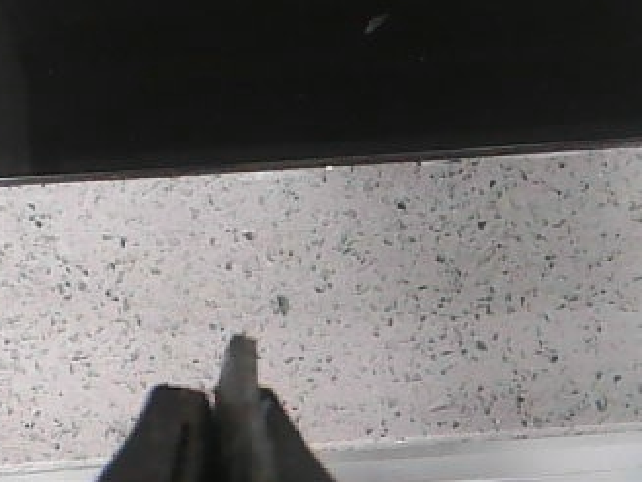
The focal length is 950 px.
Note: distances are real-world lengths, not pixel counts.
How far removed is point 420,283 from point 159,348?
8.0 cm

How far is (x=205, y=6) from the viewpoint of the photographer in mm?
309

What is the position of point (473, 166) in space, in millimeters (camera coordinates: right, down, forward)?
(47, -23, 302)

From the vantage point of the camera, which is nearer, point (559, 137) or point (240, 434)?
point (240, 434)

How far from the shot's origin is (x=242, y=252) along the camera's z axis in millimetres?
286

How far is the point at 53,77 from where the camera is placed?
29.6cm

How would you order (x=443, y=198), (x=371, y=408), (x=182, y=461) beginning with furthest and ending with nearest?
(x=443, y=198) > (x=371, y=408) > (x=182, y=461)

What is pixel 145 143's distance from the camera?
0.291 metres

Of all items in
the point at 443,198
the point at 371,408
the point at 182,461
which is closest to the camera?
the point at 182,461

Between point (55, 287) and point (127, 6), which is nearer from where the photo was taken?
point (55, 287)

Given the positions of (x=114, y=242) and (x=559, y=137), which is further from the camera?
(x=559, y=137)

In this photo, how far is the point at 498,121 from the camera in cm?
30.5

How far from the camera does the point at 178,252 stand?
0.284 metres

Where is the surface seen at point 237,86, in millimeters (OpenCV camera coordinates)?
(-26, -49, 301)

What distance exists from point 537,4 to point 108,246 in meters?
0.159

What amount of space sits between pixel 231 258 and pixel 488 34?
0.366 feet

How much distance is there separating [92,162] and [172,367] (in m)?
0.068

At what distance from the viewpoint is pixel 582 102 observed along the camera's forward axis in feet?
1.017

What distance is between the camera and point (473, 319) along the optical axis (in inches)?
11.28

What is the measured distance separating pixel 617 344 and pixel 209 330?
118 mm

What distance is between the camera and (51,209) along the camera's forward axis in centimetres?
28.5

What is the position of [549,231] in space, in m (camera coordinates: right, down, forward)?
(0.068, -0.003, 0.297)

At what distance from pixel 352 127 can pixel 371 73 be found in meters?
0.020
